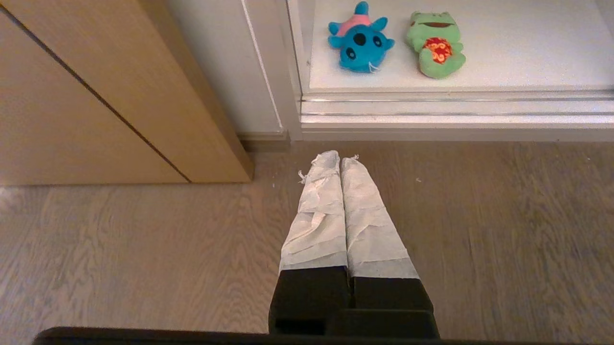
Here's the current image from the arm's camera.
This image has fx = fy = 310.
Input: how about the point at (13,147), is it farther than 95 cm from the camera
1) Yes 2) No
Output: 2
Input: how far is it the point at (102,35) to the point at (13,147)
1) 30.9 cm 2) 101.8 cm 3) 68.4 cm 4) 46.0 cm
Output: 4
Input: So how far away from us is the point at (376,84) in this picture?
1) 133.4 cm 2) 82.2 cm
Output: 2
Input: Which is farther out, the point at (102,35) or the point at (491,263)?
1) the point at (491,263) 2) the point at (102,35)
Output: 1
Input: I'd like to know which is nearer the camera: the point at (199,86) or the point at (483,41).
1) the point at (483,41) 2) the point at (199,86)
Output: 2
